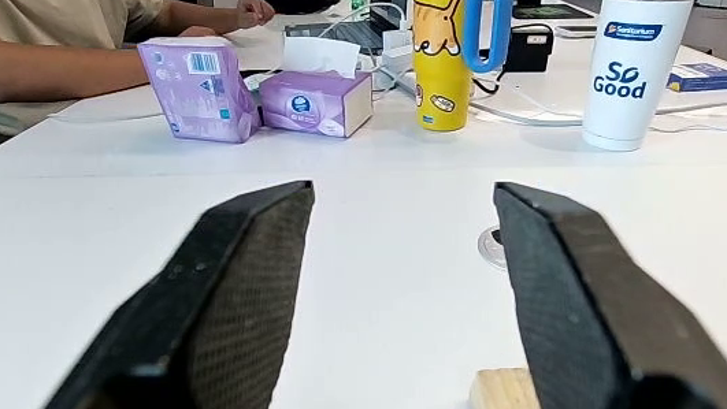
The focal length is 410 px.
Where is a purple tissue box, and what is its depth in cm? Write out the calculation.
Location: (327, 104)
Endpoints: (263, 105), (373, 105)
Span in the image = 373 - 263 = 110 px
Physical span: about 12.6 cm
Distance from the camera = focal length * physical span / span in the image = 410 * 12.6 / 110 = 47.0 cm
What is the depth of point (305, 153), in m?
0.440
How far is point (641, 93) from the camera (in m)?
0.416
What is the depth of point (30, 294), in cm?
27.0
